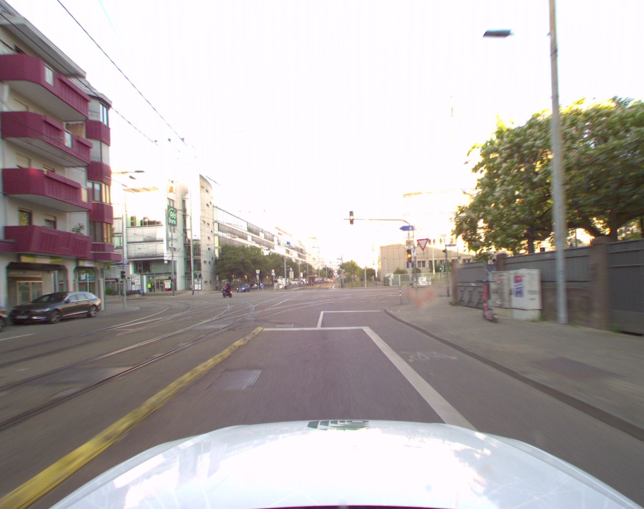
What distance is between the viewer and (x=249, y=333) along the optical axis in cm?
1120

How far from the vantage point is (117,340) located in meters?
11.1

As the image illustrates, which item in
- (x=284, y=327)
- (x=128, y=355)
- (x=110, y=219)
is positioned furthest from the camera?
(x=110, y=219)

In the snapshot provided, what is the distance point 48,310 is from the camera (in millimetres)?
17896

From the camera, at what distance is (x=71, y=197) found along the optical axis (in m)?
21.4

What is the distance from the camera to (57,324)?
18751 mm

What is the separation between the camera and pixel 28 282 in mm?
24875

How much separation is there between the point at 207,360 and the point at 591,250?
8.49 meters

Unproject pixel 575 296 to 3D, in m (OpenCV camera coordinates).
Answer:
(6.01, 0.99, 8.64)

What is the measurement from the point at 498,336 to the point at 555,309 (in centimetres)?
221

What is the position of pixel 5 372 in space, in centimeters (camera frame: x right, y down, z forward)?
(-610, 228, 733)

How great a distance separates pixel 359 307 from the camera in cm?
2015

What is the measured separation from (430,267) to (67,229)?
2476 inches

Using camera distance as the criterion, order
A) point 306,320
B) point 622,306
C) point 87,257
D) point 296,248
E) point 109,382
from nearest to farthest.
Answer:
1. point 109,382
2. point 622,306
3. point 306,320
4. point 87,257
5. point 296,248

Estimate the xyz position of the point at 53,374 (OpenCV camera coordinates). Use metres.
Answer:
(-4.92, 2.19, 6.92)

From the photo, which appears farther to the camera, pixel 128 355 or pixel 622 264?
pixel 128 355

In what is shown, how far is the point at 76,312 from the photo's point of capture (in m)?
19.5

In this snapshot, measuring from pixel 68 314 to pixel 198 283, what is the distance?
5319cm

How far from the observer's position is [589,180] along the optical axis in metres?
10.1

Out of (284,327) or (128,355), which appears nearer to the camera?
(128,355)

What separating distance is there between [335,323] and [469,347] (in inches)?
251

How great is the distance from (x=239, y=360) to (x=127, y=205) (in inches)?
3194
